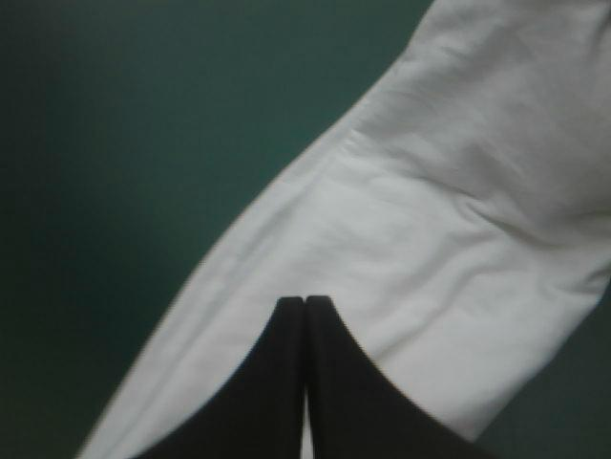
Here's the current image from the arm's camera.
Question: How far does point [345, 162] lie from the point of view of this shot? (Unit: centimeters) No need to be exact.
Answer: The depth is 28cm.

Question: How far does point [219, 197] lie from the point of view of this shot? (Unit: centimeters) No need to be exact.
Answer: The depth is 29cm.

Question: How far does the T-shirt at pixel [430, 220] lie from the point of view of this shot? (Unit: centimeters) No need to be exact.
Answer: The depth is 26cm.

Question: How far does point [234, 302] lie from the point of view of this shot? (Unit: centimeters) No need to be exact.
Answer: The depth is 27cm.

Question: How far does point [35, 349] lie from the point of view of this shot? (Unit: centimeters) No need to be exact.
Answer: The depth is 27cm.

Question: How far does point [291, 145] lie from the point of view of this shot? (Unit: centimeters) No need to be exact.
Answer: The depth is 29cm.

